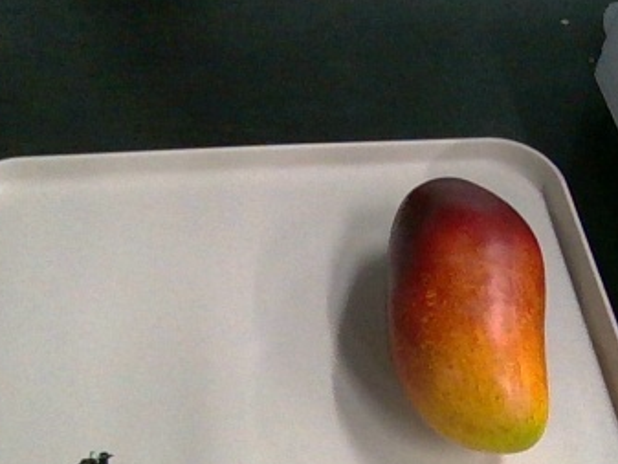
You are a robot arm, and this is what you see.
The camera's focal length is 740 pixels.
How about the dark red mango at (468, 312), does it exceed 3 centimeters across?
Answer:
Yes.
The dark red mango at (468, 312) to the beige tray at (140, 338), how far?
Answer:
About 14.5 centimeters.
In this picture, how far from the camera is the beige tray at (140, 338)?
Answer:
About 31.9 centimeters.
